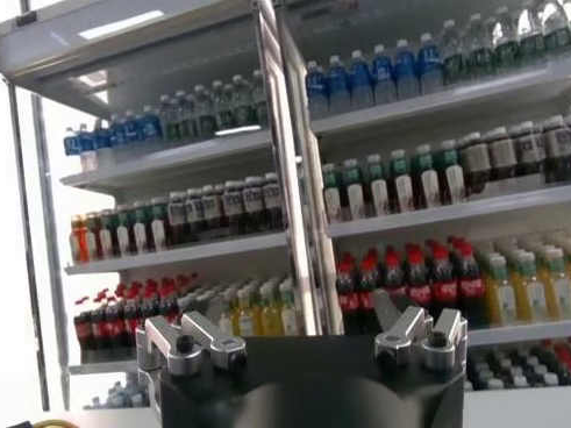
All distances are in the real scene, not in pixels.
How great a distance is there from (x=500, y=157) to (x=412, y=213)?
0.295m

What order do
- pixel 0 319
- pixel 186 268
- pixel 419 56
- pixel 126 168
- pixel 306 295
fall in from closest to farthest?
1. pixel 306 295
2. pixel 419 56
3. pixel 126 168
4. pixel 186 268
5. pixel 0 319

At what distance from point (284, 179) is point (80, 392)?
1.868 m

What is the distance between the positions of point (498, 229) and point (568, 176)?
1.089 ft

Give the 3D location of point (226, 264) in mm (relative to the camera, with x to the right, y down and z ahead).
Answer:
(-241, 206, 1572)

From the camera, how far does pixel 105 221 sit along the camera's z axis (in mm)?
1423

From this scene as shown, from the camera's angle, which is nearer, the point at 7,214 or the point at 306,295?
the point at 306,295

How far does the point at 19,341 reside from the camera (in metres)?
2.229

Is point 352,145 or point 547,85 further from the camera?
point 352,145

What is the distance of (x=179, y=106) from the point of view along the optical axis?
4.561 ft

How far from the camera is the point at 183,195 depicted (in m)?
1.356

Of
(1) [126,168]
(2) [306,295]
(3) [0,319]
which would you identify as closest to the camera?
(2) [306,295]

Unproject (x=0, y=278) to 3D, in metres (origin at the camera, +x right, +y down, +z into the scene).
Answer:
(-1.685, 0.381, 2.274)

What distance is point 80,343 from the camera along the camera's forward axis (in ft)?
4.579

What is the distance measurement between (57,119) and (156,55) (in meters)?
1.022

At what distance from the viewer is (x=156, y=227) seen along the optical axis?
4.438 ft

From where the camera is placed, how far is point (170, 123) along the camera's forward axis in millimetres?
1389

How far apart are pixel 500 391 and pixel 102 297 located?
1.335 meters

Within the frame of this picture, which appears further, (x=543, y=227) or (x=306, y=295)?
(x=543, y=227)

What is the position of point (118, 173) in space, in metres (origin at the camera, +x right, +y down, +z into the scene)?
(-0.614, -0.147, 1.417)

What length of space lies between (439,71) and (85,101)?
1.410 m

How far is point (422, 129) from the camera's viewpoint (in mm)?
1374

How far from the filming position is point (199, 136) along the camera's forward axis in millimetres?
1377
